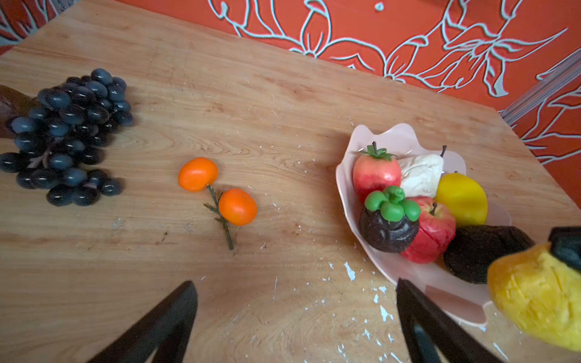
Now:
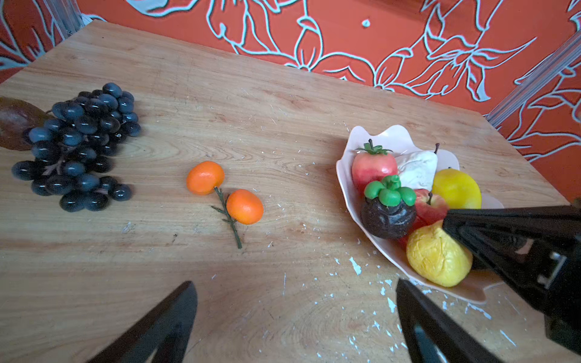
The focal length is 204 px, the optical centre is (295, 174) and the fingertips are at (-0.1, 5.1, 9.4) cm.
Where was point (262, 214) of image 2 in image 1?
[255, 215]
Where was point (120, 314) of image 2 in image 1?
[107, 314]
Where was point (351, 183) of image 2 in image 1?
[351, 187]
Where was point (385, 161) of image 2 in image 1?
[388, 167]
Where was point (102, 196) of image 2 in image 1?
[90, 191]
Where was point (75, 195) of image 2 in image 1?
[63, 189]
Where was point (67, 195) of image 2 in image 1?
[54, 189]
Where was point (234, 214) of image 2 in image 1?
[226, 214]
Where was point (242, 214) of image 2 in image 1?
[234, 215]
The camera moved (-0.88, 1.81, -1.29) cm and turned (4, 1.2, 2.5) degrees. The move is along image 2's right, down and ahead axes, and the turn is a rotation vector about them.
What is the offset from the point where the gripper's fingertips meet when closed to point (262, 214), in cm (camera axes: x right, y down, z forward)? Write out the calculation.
In image 1: (255, 215)
Lens distortion: small
Without the rotation = (255, 215) rotated by (-4, -1.2, -2.5) degrees = (252, 232)
Shift in y = 232 − 214 = 18 px
Pixels from centre = 232 − 174 = 58 px
Depth = (focal length × move down − pixels from centre × move ahead) / shift = (204 × 1.81 − 58 × (-1.29)) / 18 = (369.24 − (-74.82)) / 18 = 444.06 / 18 = 24.7 cm
Right of the camera ≈ -4.0 cm
Down from the camera ≈ 4.6 cm
From the fingertips = (right, down, depth) − fingertips = (-4.0, 4.6, 24.7) − (-0.1, 5.1, 9.4) = (-3.9, -0.5, 15.3) cm
Between the fingers? no
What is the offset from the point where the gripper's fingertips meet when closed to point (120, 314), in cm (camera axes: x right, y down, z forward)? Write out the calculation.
In image 1: (107, 314)
Lens distortion: small
Without the rotation = (107, 314) rotated by (-4, -1.2, -2.5) degrees = (95, 348)
Shift in y = 348 − 314 = 34 px
Pixels from centre = 348 − 174 = 174 px
Depth = (focal length × move down − pixels from centre × move ahead) / shift = (204 × 1.81 − 174 × (-1.29)) / 34 = (369.24 − (-224.46)) / 34 = 593.7 / 34 = 17.5 cm
Right of the camera ≈ -15.1 cm
Down from the camera ≈ 11.3 cm
From the fingertips = (right, down, depth) − fingertips = (-15.1, 11.3, 17.5) − (-0.1, 5.1, 9.4) = (-15.0, 6.2, 8.1) cm
Between the fingers? no
